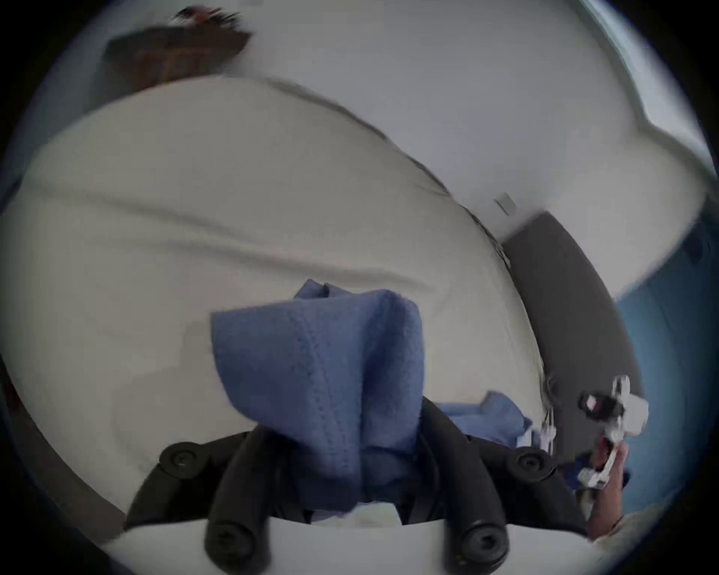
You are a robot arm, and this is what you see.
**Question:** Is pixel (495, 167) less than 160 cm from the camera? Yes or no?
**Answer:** Yes.

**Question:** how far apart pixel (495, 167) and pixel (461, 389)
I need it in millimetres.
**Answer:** 1394 mm or so.

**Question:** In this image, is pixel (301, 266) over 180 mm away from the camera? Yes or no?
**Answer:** Yes.

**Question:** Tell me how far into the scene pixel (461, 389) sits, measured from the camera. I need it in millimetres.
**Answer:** About 334 mm.

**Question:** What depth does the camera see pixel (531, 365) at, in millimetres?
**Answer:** 642 mm.

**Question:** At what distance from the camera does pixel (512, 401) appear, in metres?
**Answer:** 0.414 m from the camera.

